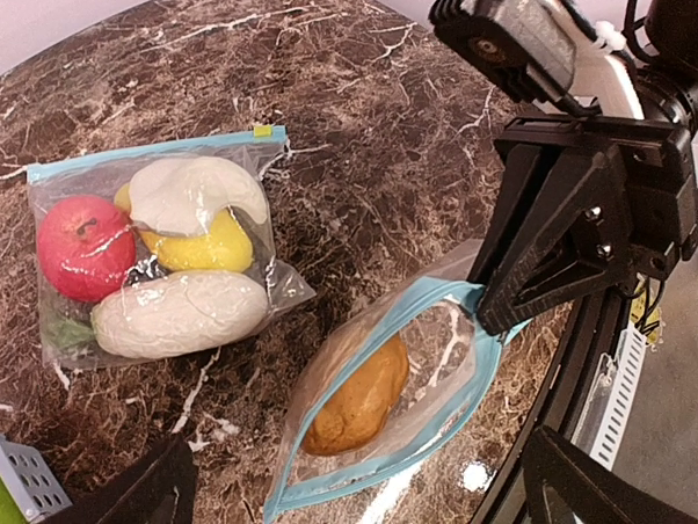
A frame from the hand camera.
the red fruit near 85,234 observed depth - 22.2 centimetres
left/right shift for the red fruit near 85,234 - left: 17.9 centimetres
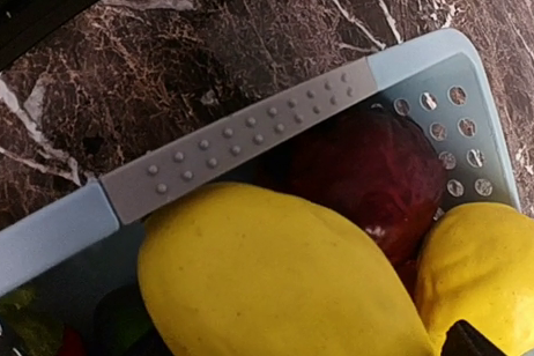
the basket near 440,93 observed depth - 16.6 centimetres
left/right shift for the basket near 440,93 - right: 5.8 centimetres
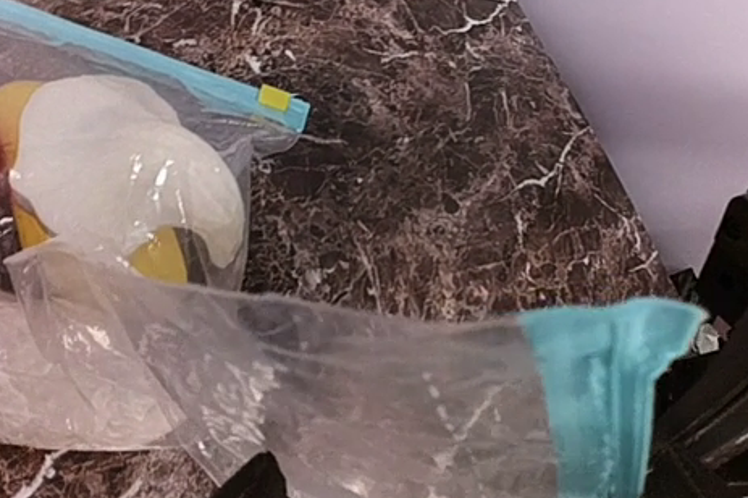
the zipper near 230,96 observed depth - 23.1 centimetres
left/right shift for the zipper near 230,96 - left: 10.5 centimetres
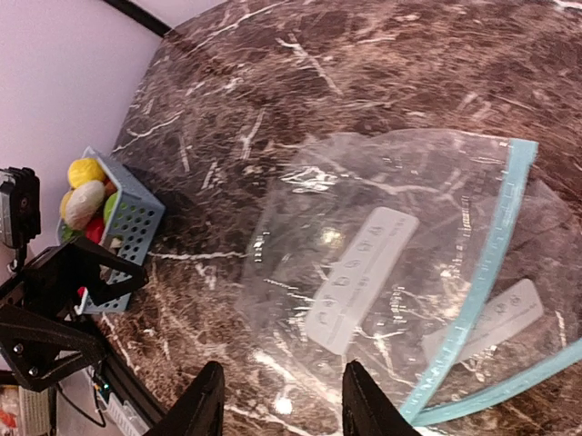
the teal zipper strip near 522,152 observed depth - 14.0 centimetres
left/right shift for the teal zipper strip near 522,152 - right: 13.8 centimetres
